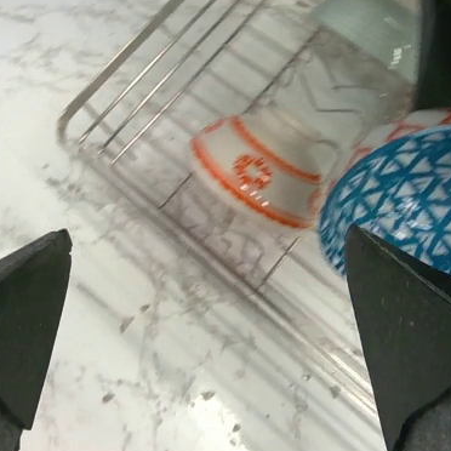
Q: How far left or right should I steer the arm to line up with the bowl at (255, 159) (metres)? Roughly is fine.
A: Approximately 0.03m right.
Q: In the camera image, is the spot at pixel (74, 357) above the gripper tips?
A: No.
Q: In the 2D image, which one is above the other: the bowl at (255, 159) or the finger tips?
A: The bowl at (255, 159) appears above the finger tips in the 2D image.
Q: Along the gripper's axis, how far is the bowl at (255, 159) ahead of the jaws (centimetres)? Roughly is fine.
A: I'd say 13cm.
